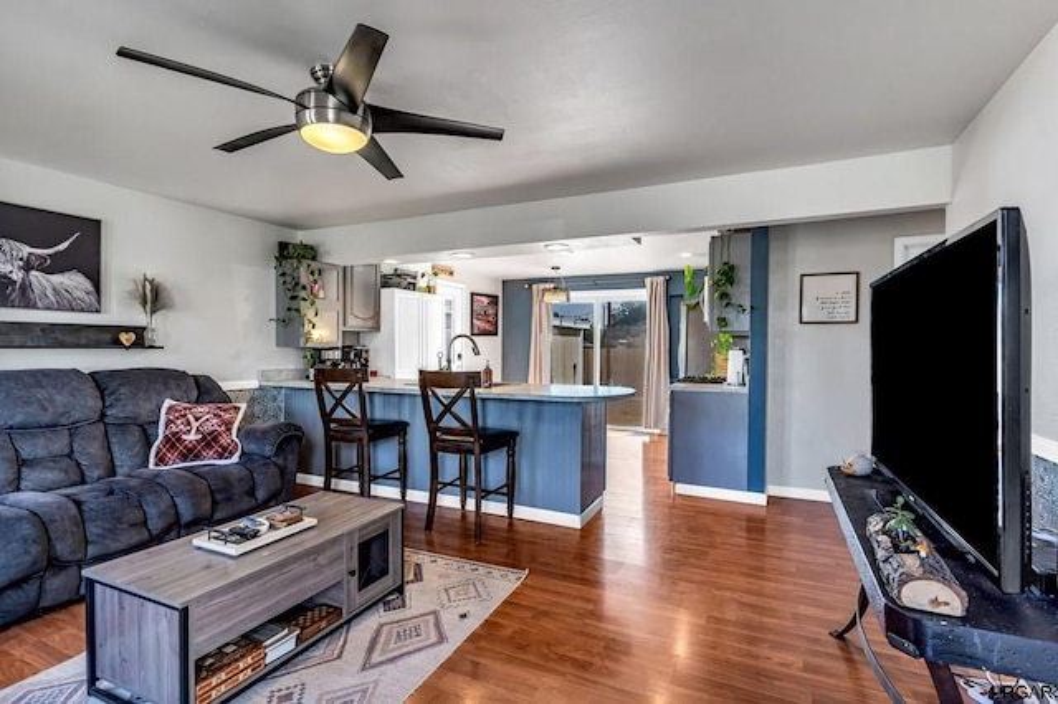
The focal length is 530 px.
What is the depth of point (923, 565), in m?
1.162
